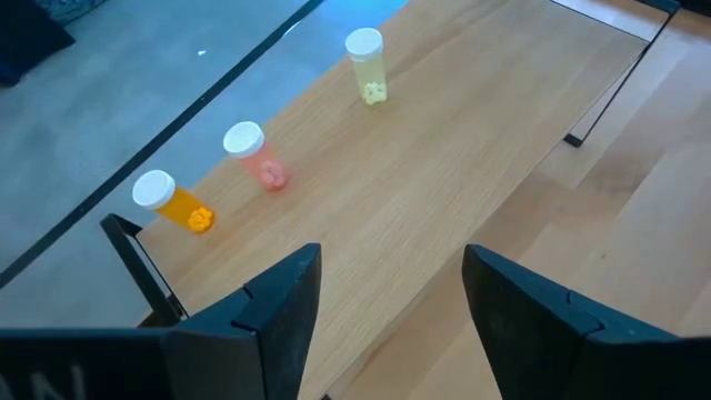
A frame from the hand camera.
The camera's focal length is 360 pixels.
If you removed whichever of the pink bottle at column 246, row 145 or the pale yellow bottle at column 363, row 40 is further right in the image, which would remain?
The pink bottle.
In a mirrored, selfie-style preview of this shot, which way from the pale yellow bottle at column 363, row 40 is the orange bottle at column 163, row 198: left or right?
Right.
